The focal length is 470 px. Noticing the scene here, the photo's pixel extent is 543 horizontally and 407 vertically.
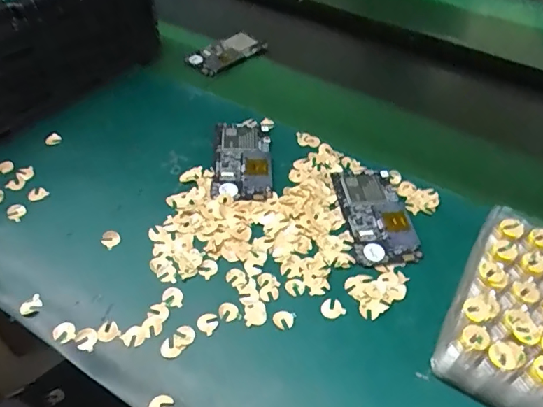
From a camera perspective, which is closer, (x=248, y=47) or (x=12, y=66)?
(x=12, y=66)

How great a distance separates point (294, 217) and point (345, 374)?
0.510 ft

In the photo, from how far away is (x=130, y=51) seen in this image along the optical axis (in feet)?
1.874

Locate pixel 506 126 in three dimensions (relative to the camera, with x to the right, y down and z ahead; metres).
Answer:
(0.392, -0.129, 0.781)

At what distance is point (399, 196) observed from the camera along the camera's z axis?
1.603ft

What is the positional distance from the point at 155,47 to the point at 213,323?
14.37 inches

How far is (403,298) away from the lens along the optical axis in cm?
41.7

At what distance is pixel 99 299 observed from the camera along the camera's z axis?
419 mm

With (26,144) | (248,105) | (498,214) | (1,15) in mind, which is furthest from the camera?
(248,105)

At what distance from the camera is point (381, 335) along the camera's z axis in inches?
15.72

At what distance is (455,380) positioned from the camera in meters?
0.373

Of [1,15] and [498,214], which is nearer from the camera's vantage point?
[1,15]

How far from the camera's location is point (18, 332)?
1.085 meters

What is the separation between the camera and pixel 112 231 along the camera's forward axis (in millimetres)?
440

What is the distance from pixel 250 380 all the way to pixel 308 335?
0.063 metres

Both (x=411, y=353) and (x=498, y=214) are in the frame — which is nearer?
(x=411, y=353)

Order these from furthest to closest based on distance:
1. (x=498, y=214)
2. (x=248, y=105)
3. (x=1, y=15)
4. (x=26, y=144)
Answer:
(x=248, y=105) > (x=26, y=144) > (x=498, y=214) > (x=1, y=15)

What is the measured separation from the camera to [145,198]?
482 millimetres

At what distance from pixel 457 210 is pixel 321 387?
22.9 cm

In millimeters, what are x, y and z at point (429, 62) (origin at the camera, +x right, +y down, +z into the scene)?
(252, -226, 749)

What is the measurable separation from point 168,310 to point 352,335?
0.159 metres

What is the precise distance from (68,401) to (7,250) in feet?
0.737

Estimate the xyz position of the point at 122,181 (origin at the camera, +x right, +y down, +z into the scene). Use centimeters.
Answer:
(-16.3, -2.4, 51.3)
